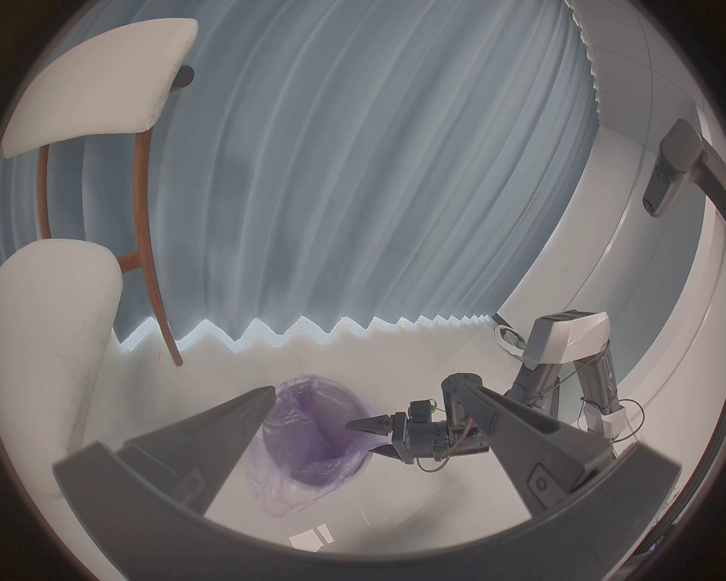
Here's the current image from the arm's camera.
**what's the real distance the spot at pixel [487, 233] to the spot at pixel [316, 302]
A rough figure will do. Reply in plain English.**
Close to 92 cm.

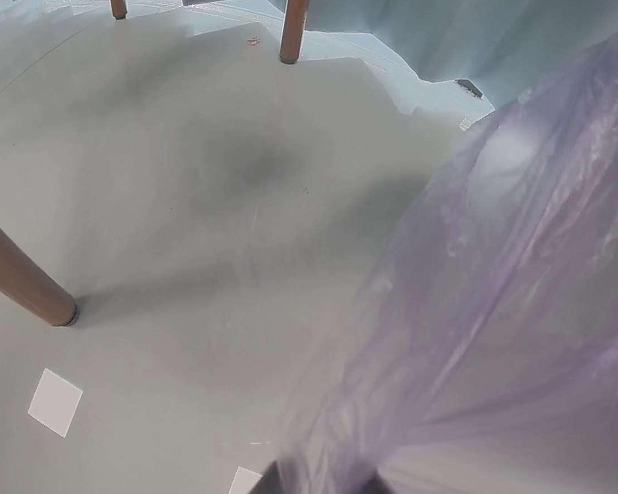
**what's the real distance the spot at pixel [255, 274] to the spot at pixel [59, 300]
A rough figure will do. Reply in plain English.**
Close to 16 cm.

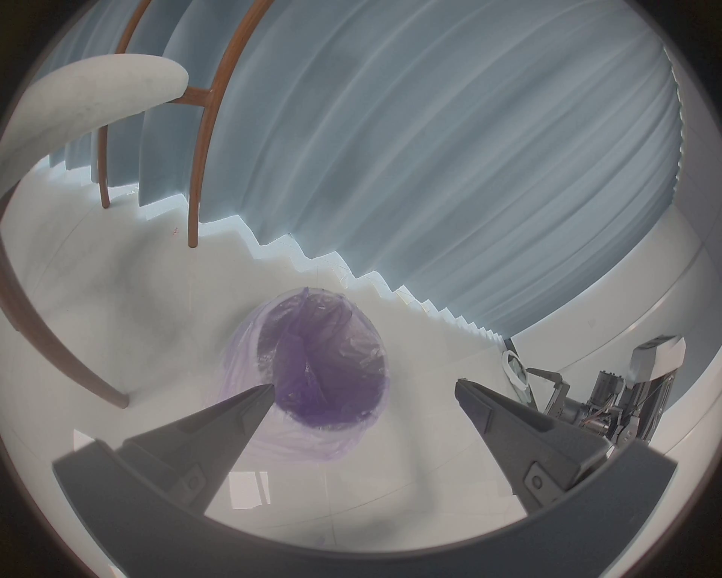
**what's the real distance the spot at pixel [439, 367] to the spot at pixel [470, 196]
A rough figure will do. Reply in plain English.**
Close to 72 cm.

